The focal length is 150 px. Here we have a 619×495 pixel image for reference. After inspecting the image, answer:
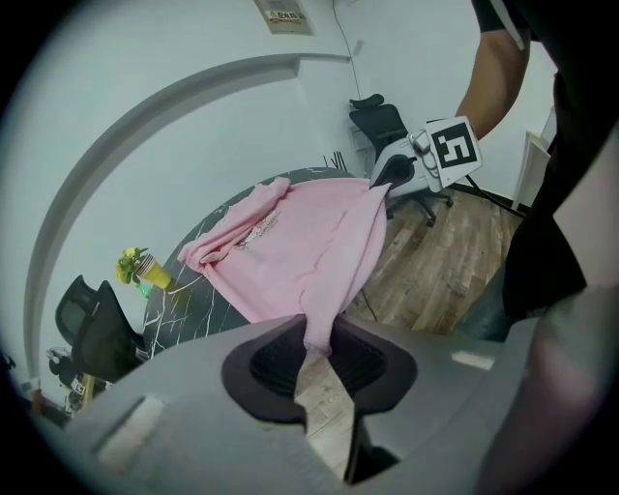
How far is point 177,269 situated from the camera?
372mm

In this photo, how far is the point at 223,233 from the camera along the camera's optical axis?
30.3cm

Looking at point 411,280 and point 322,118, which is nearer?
point 411,280

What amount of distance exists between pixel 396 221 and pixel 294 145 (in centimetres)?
107.6

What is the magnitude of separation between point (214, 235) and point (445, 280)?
113.9cm

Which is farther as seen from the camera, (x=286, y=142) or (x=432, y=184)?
(x=286, y=142)

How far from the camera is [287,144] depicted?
103.4 centimetres

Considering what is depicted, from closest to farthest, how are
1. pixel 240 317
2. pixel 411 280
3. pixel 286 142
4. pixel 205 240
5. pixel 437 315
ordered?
pixel 240 317
pixel 205 240
pixel 437 315
pixel 411 280
pixel 286 142

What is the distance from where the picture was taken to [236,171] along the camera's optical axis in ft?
2.923

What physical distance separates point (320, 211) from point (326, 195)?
2.15 inches

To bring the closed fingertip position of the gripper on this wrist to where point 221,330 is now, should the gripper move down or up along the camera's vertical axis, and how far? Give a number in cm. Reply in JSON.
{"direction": "down", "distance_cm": 7.3}

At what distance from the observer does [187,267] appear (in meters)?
0.353

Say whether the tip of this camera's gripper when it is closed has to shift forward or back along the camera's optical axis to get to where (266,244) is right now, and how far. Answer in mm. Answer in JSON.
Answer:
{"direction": "forward", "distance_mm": 158}

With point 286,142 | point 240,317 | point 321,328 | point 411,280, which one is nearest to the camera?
point 321,328

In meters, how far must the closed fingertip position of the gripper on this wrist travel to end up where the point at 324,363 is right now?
0.799

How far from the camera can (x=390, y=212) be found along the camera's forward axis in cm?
121.0

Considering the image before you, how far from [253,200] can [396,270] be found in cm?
92.2

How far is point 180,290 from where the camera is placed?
0.283m

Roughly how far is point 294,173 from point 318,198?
1.161 ft

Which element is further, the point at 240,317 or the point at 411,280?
the point at 411,280

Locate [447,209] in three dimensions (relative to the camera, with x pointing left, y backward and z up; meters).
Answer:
(-1.218, -1.027, 0.312)

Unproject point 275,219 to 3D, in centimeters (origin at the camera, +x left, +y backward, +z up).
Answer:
(8.6, -32.7, 5.5)

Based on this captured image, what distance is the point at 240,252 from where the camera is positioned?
273 mm

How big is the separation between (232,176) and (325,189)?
0.876 meters

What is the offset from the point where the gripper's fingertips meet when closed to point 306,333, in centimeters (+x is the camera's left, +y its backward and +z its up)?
(1.3, 0.9, -1.5)

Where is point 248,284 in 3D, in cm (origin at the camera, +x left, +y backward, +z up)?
(9.7, -20.5, -6.2)

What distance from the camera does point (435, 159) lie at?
162mm
